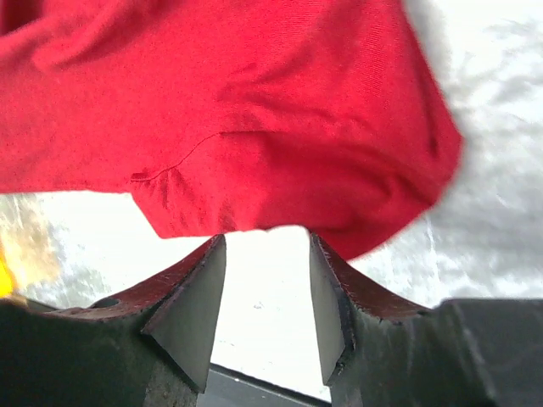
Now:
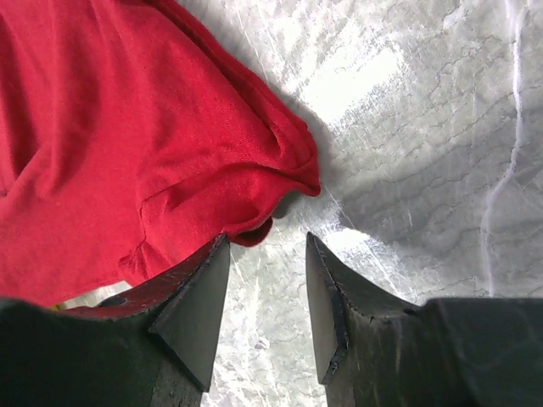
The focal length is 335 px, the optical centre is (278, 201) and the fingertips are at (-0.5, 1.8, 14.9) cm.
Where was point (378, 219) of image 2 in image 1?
[461, 251]
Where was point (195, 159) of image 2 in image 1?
[310, 118]
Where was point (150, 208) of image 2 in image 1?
[228, 143]
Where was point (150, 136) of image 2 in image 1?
[259, 65]
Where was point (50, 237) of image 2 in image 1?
[34, 116]
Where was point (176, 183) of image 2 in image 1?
[270, 131]
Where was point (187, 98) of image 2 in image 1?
[344, 52]
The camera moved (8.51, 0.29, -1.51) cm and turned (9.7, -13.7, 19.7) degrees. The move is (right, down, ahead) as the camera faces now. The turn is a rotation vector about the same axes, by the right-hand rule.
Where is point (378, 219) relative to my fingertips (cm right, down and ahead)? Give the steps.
Match in image 1: (461, 251)
Lens distortion: small
Corrected for the turn = (461, 251) rotated by (-9.7, 13.7, -19.7) degrees = (608, 229)
Shift in x = 608 - 378 = 230 px
Pixels from centre = 608 - 278 = 330 px
Depth = (focal length * move right - pixels from centre * move ahead) / shift = (335 * 8.51 - 330 * (-1.51)) / 230 = (2850.85 - (-498.3)) / 230 = 3349.15 / 230 = 14.6 cm
Right of the camera = (x - centre x) * depth / focal length = (378 - 278) * 14.6 / 335 = 4.4 cm
Down from the camera = (y - centre y) * depth / focal length = (219 - 201) * 14.6 / 335 = 0.8 cm
Offset = (right, down, depth) - fingertips = (4.4, 0.8, 14.6) - (-0.5, 1.8, 14.9) = (4.9, -1.0, -0.3) cm
Between the fingers? maybe
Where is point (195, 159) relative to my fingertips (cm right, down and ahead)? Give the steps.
Match in image 1: (310, 118)
Lens distortion: small
Corrected for the turn = (310, 118) rotated by (-9.7, 13.7, -19.7) degrees = (369, 153)
Shift in x = 369 - 195 = 174 px
Pixels from centre = 369 - 278 = 91 px
Depth = (focal length * move right - pixels from centre * move ahead) / shift = (335 * 8.51 - 91 * (-1.51)) / 174 = (2850.85 - (-137.41)) / 174 = 2988.26 / 174 = 17.2 cm
Right of the camera = (x - centre x) * depth / focal length = (195 - 278) * 17.2 / 335 = -4.3 cm
Down from the camera = (y - centre y) * depth / focal length = (159 - 201) * 17.2 / 335 = -2.2 cm
Offset = (right, down, depth) - fingertips = (-4.3, -2.2, 17.2) - (-0.5, 1.8, 14.9) = (-3.8, -4.0, 2.3) cm
Between the fingers? no
